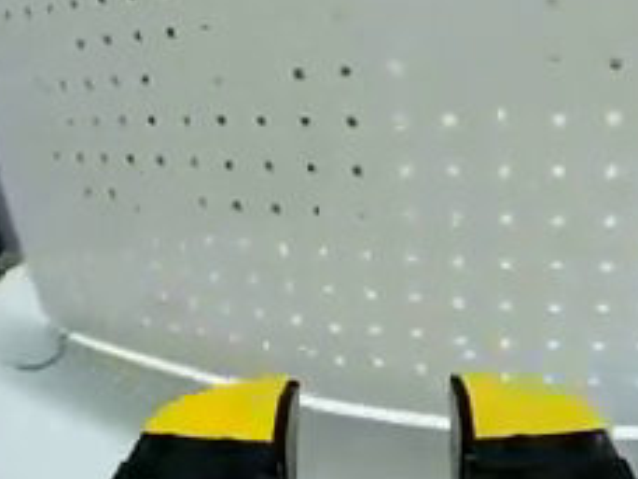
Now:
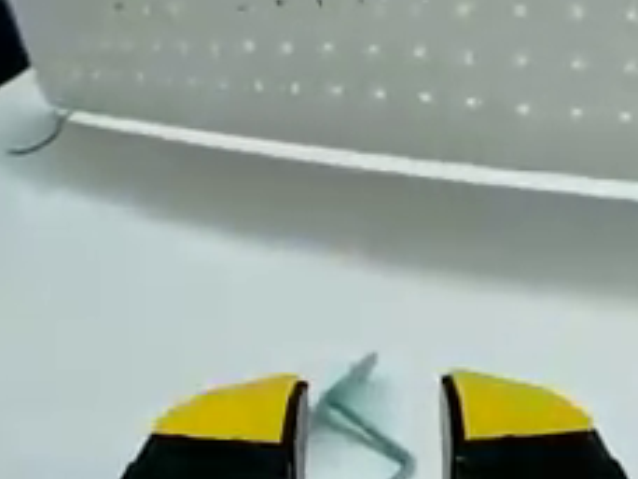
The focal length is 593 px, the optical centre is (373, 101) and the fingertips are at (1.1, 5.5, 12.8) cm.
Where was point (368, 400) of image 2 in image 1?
out of view
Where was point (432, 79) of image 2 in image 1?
[424, 320]
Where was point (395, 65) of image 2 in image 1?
[392, 310]
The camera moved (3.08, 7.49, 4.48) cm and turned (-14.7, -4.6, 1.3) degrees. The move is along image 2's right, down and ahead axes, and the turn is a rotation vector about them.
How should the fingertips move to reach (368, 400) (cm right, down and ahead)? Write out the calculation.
In image 1: out of view, so can't triangulate
Depth by eye ≈ 20.5 cm
Right of the camera ≈ -0.2 cm
Down from the camera ≈ 11.3 cm
From the fingertips = (right, down, depth) - fingertips = (-0.2, 11.3, 20.5) - (1.1, 5.5, 12.8) = (-1.3, 5.8, 7.7) cm
If I closed now, would that point be between the fingertips? no
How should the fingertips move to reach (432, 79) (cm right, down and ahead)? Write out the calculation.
In image 1: (424, 320)
Lens distortion: too large to triangulate
Depth by eye ≈ 29.9 cm
Right of the camera = (x - centre x) × depth / focal length = (432 - 373) × 29.9 / 593 = 3.0 cm
Down from the camera = (y - centre y) × depth / focal length = (79 - 101) × 29.9 / 593 = -1.1 cm
From the fingertips = (right, down, depth) - fingertips = (3.0, -1.1, 29.9) - (1.1, 5.5, 12.8) = (1.9, -6.6, 17.1) cm
If I closed now, would that point be between the fingertips? no
